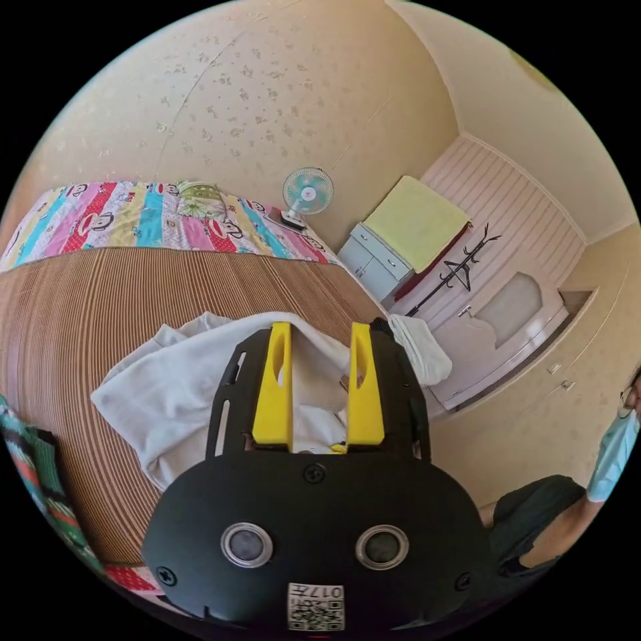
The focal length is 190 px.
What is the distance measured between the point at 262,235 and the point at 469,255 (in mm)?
2451

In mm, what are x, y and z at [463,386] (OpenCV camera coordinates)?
(2087, 881, 2293)

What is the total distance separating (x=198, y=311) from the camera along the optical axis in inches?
19.52

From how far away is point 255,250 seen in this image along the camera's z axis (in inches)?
35.80

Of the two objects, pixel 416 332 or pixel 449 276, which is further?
pixel 449 276

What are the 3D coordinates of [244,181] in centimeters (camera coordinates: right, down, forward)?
(-63.6, -116.5, 116.6)

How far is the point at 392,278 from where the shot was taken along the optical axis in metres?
2.200

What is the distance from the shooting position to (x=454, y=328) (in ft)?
7.618

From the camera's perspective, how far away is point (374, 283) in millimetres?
2346

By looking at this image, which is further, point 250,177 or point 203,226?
point 250,177

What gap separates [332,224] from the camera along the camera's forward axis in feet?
7.013

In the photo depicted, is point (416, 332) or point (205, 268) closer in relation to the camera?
point (205, 268)

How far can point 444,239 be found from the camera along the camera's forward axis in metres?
1.896

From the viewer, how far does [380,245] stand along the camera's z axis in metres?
2.206

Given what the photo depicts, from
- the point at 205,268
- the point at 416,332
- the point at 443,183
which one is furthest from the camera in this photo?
the point at 443,183

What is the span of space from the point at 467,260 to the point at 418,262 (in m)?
0.699

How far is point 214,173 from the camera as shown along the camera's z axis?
966mm

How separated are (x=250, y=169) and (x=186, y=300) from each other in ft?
4.312

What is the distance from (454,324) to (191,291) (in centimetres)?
290.9

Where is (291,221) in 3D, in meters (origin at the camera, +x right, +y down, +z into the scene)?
(-0.269, -0.890, 1.426)

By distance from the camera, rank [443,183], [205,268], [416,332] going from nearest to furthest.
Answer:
[205,268]
[416,332]
[443,183]

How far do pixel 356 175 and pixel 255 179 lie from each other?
1165mm

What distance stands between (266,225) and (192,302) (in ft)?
3.155
